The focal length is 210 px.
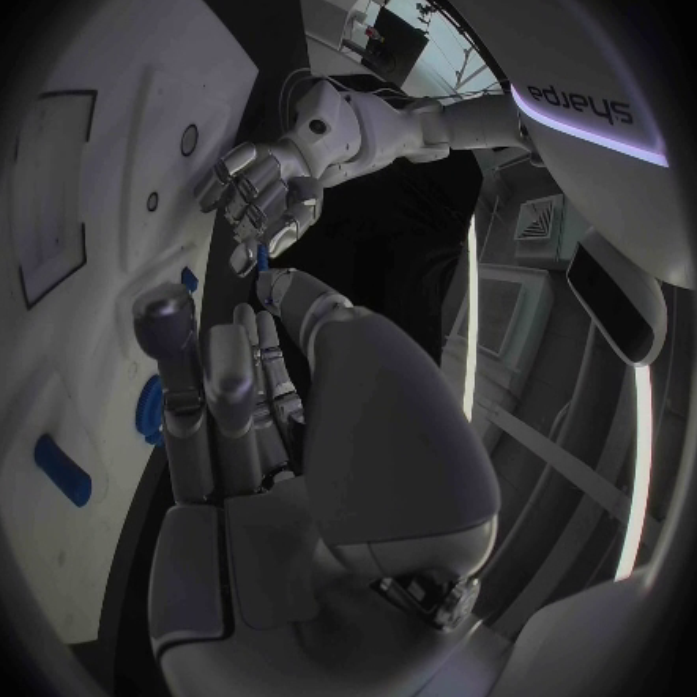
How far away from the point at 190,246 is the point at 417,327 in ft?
4.10

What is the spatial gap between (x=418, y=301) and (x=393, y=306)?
199 millimetres

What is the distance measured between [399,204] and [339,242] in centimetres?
43.6

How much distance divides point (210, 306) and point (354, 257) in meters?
0.84

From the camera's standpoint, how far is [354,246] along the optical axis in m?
1.06

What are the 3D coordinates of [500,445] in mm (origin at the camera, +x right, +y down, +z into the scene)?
(1662, 836, 1895)

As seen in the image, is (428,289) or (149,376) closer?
(149,376)

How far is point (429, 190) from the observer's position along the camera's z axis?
1.17m

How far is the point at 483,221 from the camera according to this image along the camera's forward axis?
2.37m

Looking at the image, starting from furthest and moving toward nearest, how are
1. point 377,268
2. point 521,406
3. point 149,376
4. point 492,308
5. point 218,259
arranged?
point 492,308
point 521,406
point 377,268
point 218,259
point 149,376

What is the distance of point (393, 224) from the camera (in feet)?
3.71

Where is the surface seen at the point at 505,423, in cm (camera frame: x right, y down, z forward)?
(153.0, 57.8, 170.9)

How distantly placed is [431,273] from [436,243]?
0.16 metres

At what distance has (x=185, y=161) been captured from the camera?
0.360 feet

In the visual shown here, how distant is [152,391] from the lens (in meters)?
0.16

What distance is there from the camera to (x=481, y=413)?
1945 mm

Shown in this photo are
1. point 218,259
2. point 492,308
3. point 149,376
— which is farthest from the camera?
point 492,308

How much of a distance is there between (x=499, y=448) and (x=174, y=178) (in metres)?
2.71

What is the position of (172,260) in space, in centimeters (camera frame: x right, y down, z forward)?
(-16.7, -6.8, 15.2)

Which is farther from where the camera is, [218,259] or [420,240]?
[420,240]

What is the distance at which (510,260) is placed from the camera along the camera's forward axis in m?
2.17

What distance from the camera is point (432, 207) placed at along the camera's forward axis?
1194 millimetres

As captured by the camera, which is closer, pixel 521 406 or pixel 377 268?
pixel 377 268
